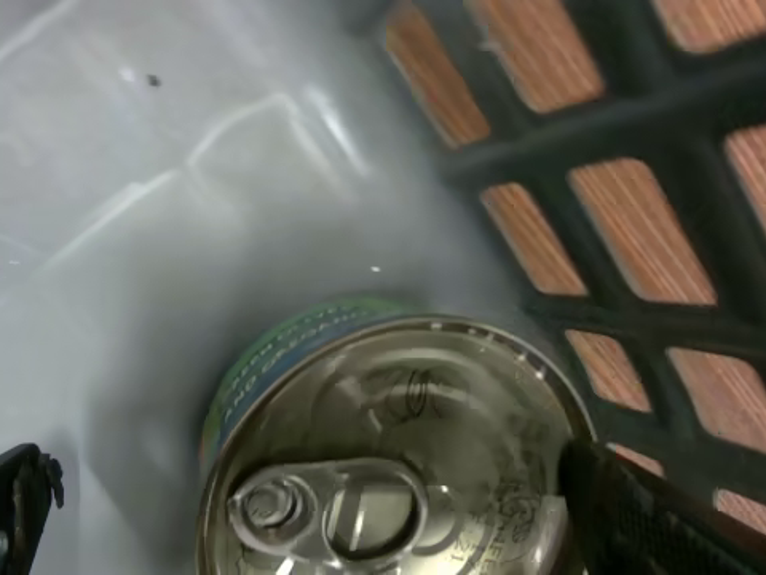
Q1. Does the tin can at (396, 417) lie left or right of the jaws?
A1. right

